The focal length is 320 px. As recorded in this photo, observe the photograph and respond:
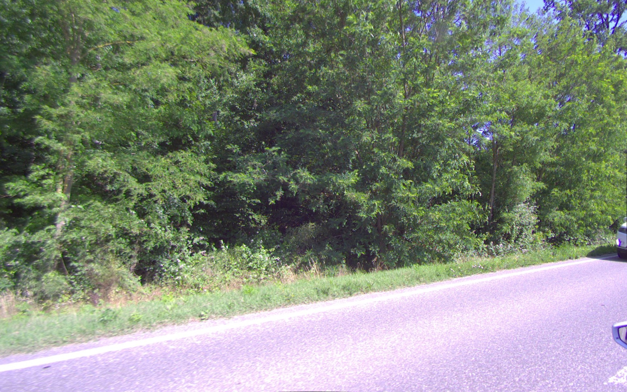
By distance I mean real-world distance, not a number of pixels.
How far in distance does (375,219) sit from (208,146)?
6.72 meters

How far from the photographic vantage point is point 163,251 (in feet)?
31.7

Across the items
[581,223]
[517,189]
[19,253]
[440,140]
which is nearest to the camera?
[19,253]

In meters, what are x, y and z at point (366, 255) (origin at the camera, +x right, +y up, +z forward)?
(2.00, -2.17, 12.82)

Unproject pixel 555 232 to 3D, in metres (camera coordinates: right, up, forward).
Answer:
(12.74, -1.75, 17.05)

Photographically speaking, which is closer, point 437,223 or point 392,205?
point 437,223

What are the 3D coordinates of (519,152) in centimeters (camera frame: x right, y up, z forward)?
(822, 178, 1300)

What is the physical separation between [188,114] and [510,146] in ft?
38.7

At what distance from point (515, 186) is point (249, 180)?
10.9 meters

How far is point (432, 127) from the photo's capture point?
8.79 m

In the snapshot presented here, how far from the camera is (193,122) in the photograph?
9.04 meters

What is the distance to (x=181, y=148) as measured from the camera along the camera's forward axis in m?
9.25

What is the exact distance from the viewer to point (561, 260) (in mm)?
8715

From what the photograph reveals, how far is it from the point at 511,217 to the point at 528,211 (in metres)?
2.68

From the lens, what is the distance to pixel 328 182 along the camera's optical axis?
8.49 m

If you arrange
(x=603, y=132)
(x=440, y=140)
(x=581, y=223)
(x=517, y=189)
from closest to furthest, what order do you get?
(x=440, y=140) → (x=517, y=189) → (x=603, y=132) → (x=581, y=223)

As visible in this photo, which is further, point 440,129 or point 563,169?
point 563,169

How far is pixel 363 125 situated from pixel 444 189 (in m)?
4.45

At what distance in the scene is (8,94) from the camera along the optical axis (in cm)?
1240

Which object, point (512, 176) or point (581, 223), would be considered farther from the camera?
point (581, 223)

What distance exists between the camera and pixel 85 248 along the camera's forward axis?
723cm

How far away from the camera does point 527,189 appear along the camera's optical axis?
47.2ft

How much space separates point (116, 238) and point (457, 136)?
9.84 metres
